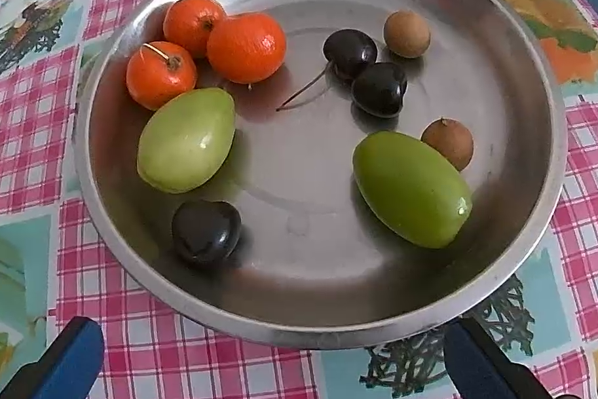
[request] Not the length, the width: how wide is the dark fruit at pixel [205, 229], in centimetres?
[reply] 2.9
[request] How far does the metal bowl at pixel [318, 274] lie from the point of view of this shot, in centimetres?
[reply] 17.0
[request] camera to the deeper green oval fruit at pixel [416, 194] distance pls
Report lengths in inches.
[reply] 5.7
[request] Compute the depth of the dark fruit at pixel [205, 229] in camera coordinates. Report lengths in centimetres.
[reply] 16.0
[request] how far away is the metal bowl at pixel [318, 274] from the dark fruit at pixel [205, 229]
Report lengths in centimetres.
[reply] 5.2
